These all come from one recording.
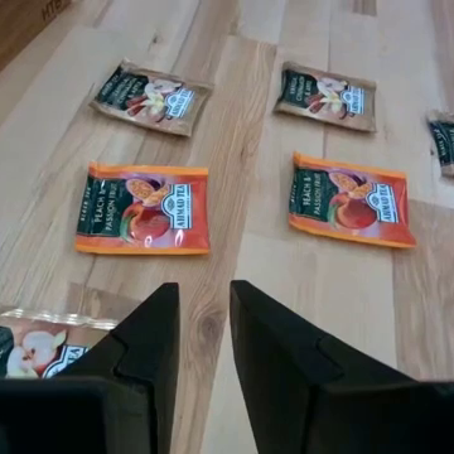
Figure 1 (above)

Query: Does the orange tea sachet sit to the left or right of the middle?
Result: Right.
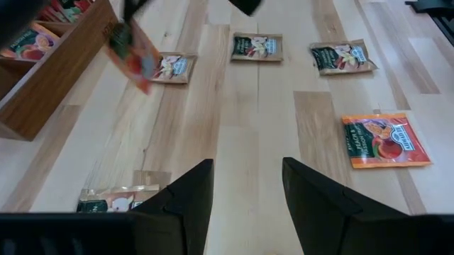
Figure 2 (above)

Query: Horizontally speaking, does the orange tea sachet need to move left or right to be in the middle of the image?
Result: Left.
